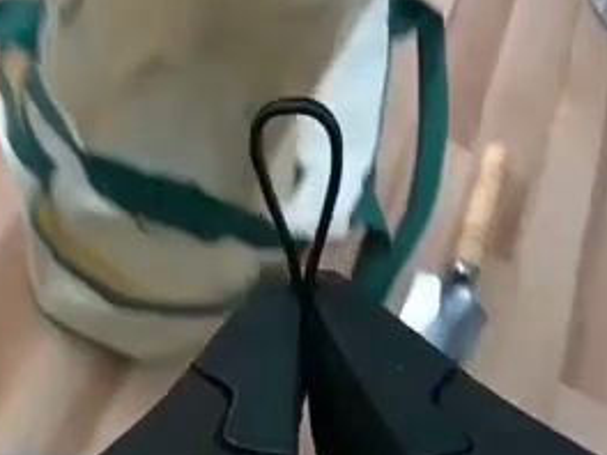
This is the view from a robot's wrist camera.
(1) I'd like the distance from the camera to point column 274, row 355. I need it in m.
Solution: 0.078 m
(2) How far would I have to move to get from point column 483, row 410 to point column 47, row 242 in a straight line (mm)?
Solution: 230 mm
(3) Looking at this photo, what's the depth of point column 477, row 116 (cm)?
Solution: 52.4 cm
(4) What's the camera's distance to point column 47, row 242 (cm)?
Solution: 27.0 cm
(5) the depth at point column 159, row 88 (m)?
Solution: 0.424 m
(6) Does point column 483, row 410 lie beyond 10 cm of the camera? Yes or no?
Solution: no
